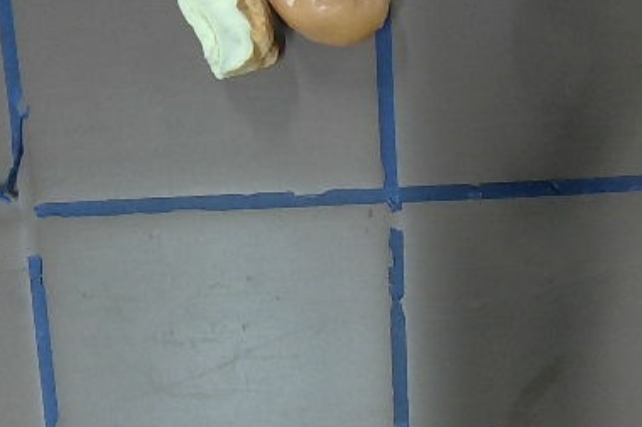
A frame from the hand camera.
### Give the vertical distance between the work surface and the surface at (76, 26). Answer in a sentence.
Relative to the work surface, the height of the surface at (76, 26) is 0 centimeters.

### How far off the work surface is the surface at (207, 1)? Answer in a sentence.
Measured up from the work surface, the surface at (207, 1) is at 4 centimeters.

